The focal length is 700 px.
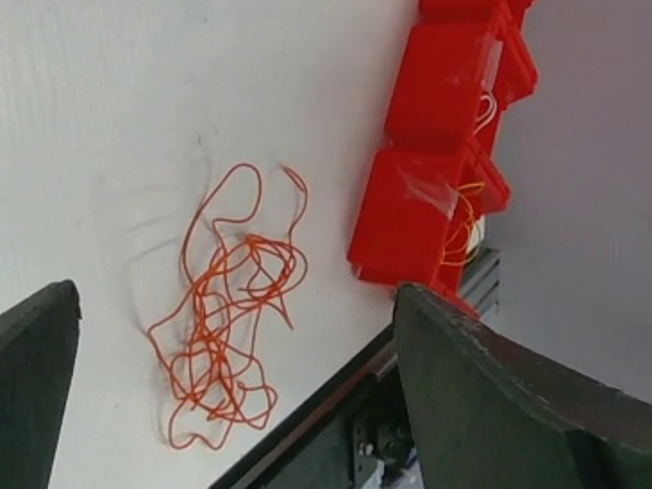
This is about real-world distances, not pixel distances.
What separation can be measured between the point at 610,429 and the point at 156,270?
1.114ft

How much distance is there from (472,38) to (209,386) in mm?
358

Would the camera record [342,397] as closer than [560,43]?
Yes

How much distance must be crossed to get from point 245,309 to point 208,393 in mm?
60

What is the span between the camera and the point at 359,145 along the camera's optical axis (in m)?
0.580

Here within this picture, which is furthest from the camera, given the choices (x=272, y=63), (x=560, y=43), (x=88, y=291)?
(x=560, y=43)

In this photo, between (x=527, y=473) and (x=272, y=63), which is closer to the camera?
(x=527, y=473)

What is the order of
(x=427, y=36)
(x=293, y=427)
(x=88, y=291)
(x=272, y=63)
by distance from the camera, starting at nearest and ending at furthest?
(x=88, y=291) → (x=272, y=63) → (x=293, y=427) → (x=427, y=36)

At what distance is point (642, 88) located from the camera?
0.801 m

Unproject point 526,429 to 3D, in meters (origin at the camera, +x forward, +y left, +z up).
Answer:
(0.085, -0.023, -0.021)

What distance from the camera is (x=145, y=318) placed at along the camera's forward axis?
390 mm

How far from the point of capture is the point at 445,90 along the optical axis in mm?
592

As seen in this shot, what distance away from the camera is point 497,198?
65.6 centimetres

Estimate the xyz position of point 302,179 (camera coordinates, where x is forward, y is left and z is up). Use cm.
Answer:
(51.0, 1.8, 4.7)

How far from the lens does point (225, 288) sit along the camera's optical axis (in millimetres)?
449

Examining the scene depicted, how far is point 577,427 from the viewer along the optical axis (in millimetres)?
77

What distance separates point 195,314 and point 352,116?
0.221 metres

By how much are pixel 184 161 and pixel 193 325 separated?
0.337ft

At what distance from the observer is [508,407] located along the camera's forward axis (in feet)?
0.295

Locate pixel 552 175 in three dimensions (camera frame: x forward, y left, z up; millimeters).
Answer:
(883, -272, 84)

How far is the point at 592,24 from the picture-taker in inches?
31.61

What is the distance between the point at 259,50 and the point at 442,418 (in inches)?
14.34

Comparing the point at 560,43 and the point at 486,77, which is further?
the point at 560,43
